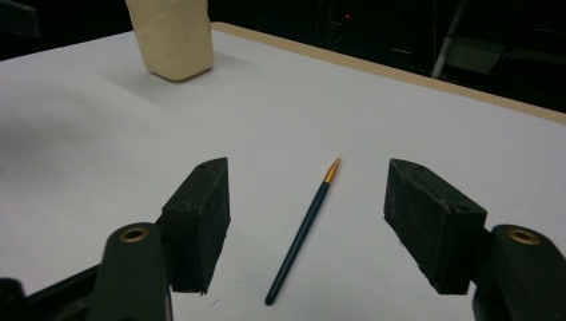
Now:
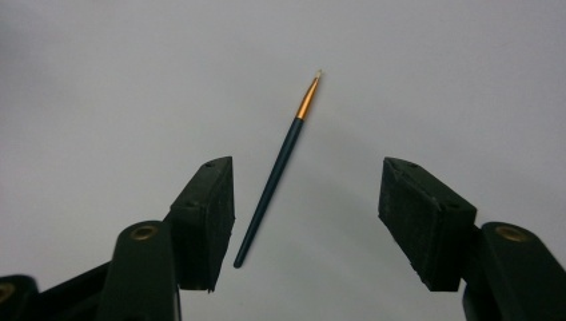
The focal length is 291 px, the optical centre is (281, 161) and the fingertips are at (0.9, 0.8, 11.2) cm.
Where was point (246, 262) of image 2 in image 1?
[277, 301]
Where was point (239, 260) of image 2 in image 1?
[270, 298]
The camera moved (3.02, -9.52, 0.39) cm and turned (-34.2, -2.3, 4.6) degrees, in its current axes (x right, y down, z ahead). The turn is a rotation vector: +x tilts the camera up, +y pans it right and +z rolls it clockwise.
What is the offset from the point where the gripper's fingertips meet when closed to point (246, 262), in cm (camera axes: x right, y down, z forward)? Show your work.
Same point in image 1: (277, 301)
Lens distortion: small
Without the rotation = (277, 301) rotated by (34.2, 2.3, -4.6) degrees = (292, 117)
Parallax in y = 117 - 262 = -145 px
Pixels from centre = 117 - 161 = -44 px
Depth = (focal length × move down - pixels from centre × move ahead) / parallax = (291 × (-9.52) - (-44) × 0.39) / (-145) = (-2770.32 - (-17.16)) / (-145) = -2753.16 / (-145) = 19.0 cm
Right of the camera = (x - centre x) × depth / focal length = (246 - 281) × 19.0 / 291 = -2.3 cm
Down from the camera = (y - centre y) × depth / focal length = (262 - 161) × 19.0 / 291 = 6.6 cm
From the fingertips = (right, down, depth) - fingertips = (-2.3, 6.6, 19.0) - (0.9, 0.8, 11.2) = (-3.2, 5.8, 7.8) cm
Would closing now pinch that exact spot? no
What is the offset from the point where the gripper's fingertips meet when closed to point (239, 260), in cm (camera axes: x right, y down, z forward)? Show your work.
Same point in image 1: (270, 298)
Lens distortion: small
Without the rotation = (270, 298) rotated by (34.2, 2.3, -4.6) degrees = (286, 115)
Parallax in y = 115 - 260 = -145 px
Pixels from centre = 115 - 161 = -46 px
Depth = (focal length × move down - pixels from centre × move ahead) / parallax = (291 × (-9.52) - (-46) × 0.39) / (-145) = (-2770.32 - (-17.94)) / (-145) = -2752.38 / (-145) = 19.0 cm
Right of the camera = (x - centre x) × depth / focal length = (239 - 281) × 19.0 / 291 = -2.7 cm
Down from the camera = (y - centre y) × depth / focal length = (260 - 161) × 19.0 / 291 = 6.5 cm
From the fingertips = (right, down, depth) - fingertips = (-2.7, 6.5, 19.0) - (0.9, 0.8, 11.2) = (-3.6, 5.7, 7.8) cm
Would closing now pinch that exact spot? no
